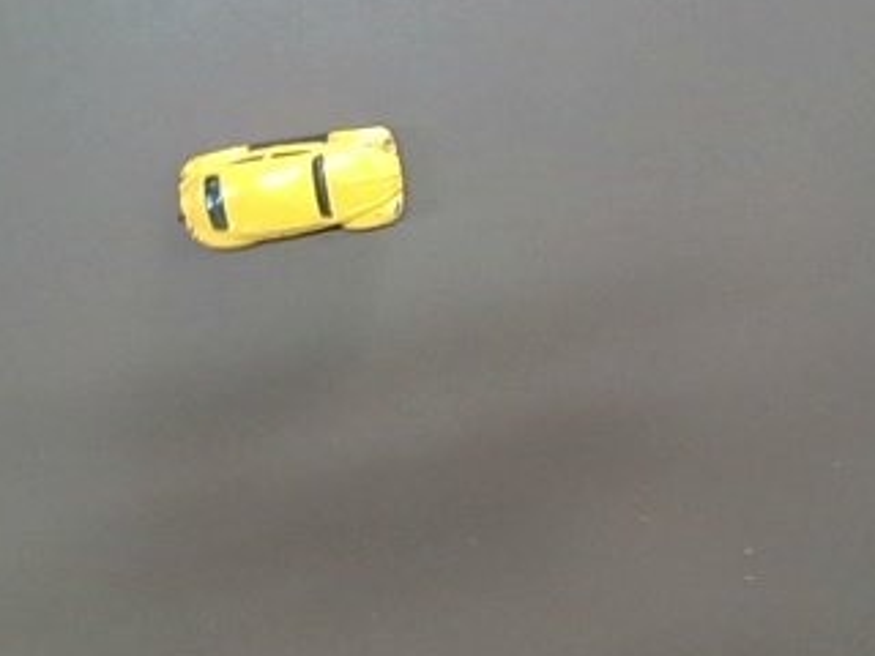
(1) gripper aperture needed for the yellow beetle car at 247,195?
1) 3 cm
2) 4 cm
3) 10 cm
4) 7 cm
Solution: 2
(2) How big is the yellow beetle car at 247,195 along its longest side?
1) 22 cm
2) 2 cm
3) 5 cm
4) 10 cm
Solution: 4
(3) Depth estimate for the yellow beetle car at 247,195, please.
1) 48 cm
2) 89 cm
3) 26 cm
4) 165 cm
Solution: 1
